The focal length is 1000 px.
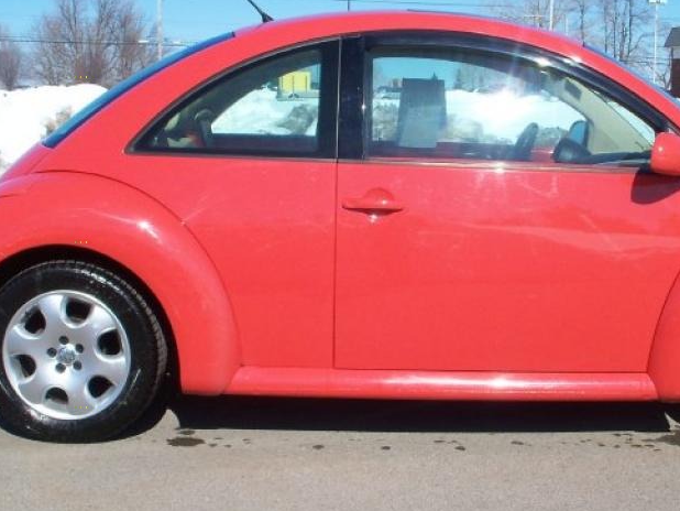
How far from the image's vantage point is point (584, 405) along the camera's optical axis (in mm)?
4601

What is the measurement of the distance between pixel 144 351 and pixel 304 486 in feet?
2.78

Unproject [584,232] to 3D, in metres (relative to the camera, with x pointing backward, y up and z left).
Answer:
(-3.81, 0.09, -0.95)

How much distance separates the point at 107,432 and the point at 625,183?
7.59 feet

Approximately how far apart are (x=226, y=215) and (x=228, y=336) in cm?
48

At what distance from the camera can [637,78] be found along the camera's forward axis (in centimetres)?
404

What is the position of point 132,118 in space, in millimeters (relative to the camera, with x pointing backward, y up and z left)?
(-4111, 550, 830)

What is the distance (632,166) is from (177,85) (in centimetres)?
185

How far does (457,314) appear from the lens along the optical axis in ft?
12.7

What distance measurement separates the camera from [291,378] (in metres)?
4.00

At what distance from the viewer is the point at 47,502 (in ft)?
12.0

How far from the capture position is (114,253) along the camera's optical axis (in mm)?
3966

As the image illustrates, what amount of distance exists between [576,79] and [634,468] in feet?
5.14

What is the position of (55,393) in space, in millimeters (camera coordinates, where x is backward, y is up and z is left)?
(-4126, -559, 1145)

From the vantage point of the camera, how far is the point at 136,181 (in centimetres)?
404

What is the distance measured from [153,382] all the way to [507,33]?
78.9 inches

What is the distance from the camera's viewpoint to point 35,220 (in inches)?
158

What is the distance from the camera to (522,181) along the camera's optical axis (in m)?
3.85
